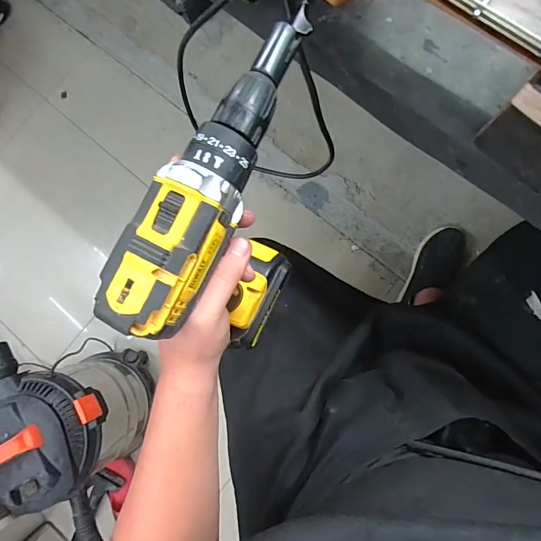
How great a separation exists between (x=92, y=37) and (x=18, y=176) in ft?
1.679

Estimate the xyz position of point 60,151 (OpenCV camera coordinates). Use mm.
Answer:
(-639, -361, 1121)

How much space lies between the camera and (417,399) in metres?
0.374

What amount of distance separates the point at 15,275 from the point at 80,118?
0.592 m

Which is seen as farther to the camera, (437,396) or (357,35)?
(437,396)

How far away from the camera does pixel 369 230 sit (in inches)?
39.85

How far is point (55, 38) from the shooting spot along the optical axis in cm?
118.8

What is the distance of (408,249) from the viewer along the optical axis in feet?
3.238

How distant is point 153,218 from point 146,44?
115.6 cm

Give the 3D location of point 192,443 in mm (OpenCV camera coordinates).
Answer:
(-67, 147, 315)

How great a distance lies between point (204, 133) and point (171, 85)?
3.355 ft

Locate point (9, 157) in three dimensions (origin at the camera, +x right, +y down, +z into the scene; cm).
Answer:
(-84.9, -36.7, 120.0)

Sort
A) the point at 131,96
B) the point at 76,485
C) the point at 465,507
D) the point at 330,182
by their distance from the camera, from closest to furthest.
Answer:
the point at 465,507 → the point at 76,485 → the point at 330,182 → the point at 131,96

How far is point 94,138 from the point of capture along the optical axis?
1.133 meters

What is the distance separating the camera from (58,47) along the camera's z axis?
118.5 cm

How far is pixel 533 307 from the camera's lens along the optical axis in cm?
43.6

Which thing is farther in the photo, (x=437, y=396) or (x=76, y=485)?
(x=76, y=485)

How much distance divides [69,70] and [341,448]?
135.2 cm

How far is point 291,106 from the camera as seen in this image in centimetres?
104.9

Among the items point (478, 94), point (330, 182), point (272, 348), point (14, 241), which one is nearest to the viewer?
point (478, 94)

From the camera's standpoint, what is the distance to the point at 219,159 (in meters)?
0.237

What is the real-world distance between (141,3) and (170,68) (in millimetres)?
240

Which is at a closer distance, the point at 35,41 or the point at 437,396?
the point at 437,396
